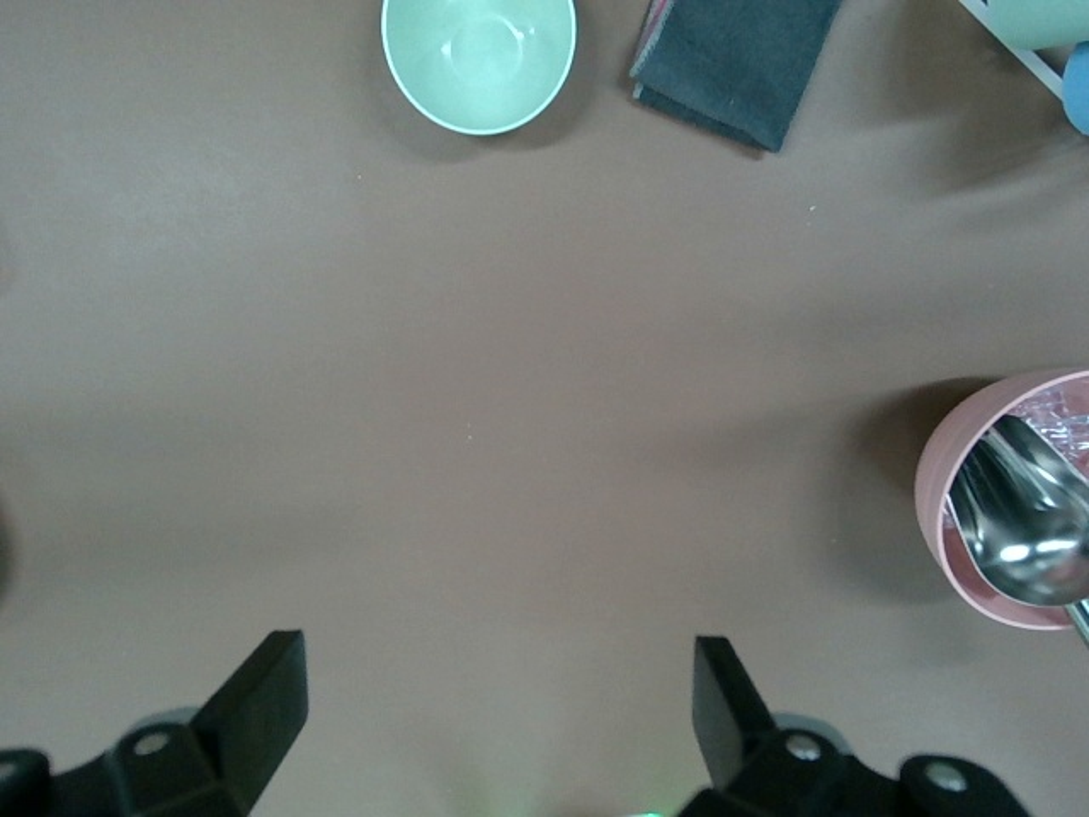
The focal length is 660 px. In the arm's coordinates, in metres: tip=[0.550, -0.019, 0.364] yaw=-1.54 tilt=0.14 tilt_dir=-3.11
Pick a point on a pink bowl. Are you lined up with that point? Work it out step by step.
Pink bowl: at (1011, 395)
Where the gripper would land: (529, 372)
Error right in the picture ≈ 0.332 m
Error up in the picture ≈ -0.007 m
Picture right, in the arm's axes = (cos(yaw), sin(yaw)) = (cos(-1.54), sin(-1.54)) = (0.031, -1.000)
Picture up, in the arm's axes = (-sin(yaw), cos(yaw)) = (1.000, 0.031)
Move = error right × picture right + error up × picture up = 0.332 × (0.031, -1.000) + (-0.007) × (1.000, 0.031) = (0.003, -0.332) m
Target = tip + move = (0.550, -0.019) + (0.003, -0.332) = (0.553, -0.351) m
Length of the move = √(0.003² + (-0.332)²) = 0.332 m
Lined up (within 0.02 m)? 0.332 ≥ 0.02, so no
